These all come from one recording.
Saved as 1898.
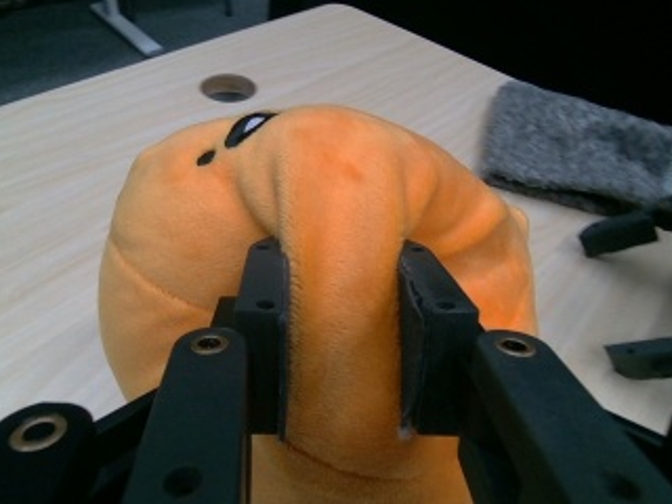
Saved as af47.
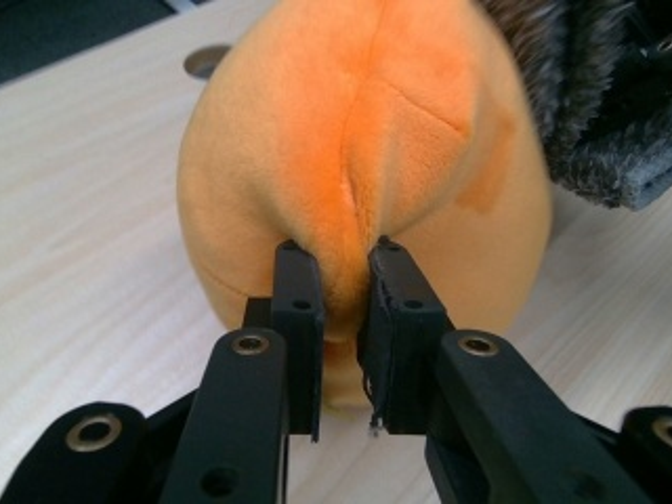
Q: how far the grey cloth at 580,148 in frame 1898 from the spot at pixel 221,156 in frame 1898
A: about 33 centimeters
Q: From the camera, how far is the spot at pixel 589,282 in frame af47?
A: about 24 centimeters
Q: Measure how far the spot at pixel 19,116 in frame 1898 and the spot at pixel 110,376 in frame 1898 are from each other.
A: about 25 centimeters
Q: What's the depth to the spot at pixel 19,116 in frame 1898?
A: about 33 centimeters
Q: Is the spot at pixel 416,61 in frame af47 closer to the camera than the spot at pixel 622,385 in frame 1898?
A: yes
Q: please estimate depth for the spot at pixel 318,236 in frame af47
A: about 9 centimeters
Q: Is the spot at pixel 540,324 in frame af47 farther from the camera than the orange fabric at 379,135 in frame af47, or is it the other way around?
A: the spot at pixel 540,324 in frame af47
